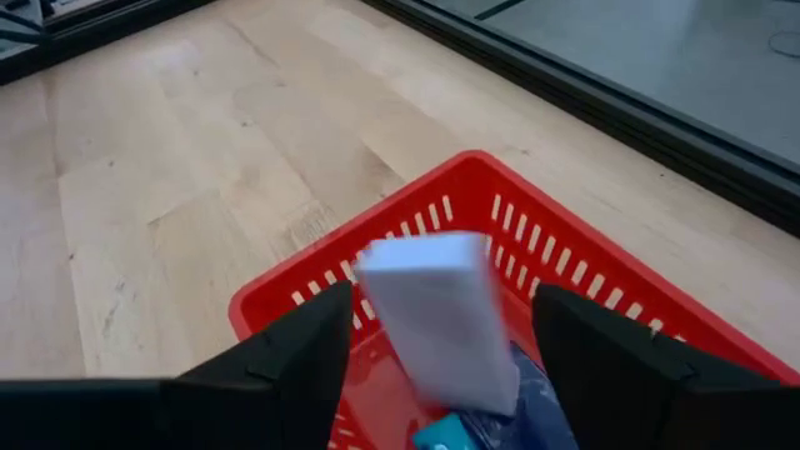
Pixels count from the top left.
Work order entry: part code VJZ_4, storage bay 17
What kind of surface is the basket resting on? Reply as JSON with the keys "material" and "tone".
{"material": "wood", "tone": "light"}

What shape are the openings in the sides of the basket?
Narrow, elongated slots

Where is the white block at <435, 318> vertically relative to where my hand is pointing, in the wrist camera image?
down 5 mm

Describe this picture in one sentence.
A blurry white block is between two black gripper fingers above a red plastic basket that holds a few other items, on a light wooden surface.

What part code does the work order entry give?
VJZ_4

